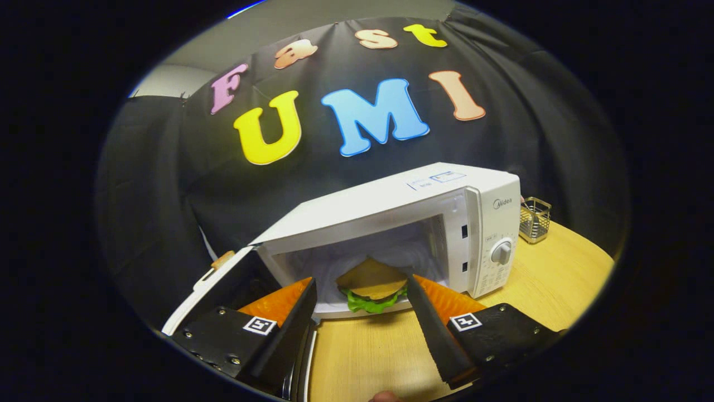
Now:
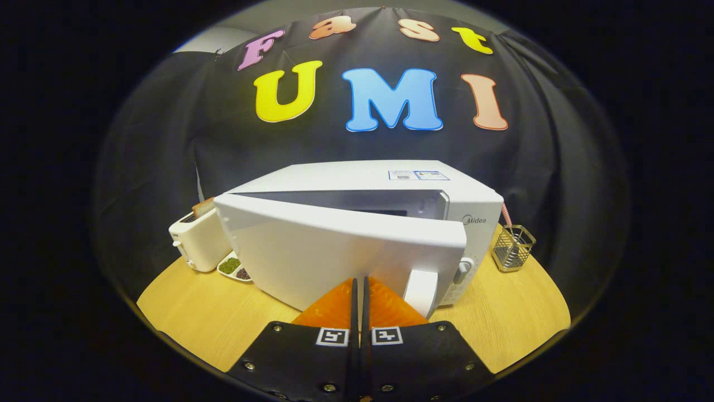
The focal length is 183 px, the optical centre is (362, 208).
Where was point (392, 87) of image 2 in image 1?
[372, 103]
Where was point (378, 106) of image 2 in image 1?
[365, 125]
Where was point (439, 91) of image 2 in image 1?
[415, 96]
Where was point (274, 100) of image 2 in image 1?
[260, 141]
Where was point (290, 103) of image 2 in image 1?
[278, 141]
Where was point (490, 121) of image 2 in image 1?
[468, 112]
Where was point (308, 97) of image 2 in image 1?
[295, 131]
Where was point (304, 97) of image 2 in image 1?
[291, 132]
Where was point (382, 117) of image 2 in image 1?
[373, 135]
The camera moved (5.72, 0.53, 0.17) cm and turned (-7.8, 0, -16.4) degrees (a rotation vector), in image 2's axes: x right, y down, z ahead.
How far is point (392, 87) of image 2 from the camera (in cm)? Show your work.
In image 1: (372, 103)
Lens distortion: too large to triangulate
Depth ~ 48.2 cm
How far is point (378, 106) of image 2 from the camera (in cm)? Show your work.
In image 1: (365, 125)
Lens distortion: too large to triangulate
Depth ~ 52.0 cm
